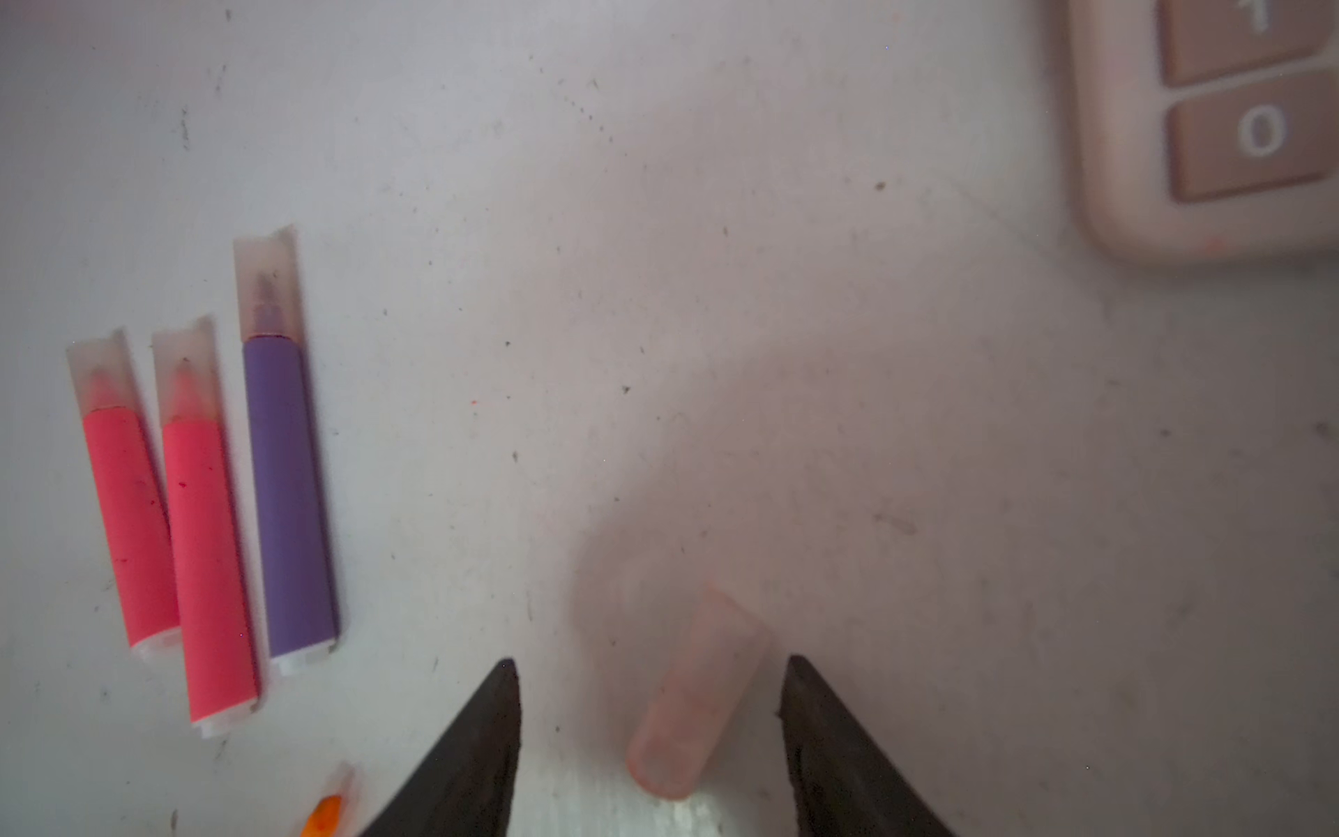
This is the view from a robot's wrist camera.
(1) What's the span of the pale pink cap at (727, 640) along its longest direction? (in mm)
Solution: ~45 millimetres
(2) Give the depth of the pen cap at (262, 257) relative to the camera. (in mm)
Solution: ~165 millimetres
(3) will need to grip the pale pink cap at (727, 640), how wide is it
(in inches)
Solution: ~0.6 inches
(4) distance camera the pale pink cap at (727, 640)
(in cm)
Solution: ~10.3 centimetres
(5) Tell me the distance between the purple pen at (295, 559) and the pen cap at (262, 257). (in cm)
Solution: ~10.1 centimetres
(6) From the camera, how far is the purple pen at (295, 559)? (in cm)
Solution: ~13.8 centimetres
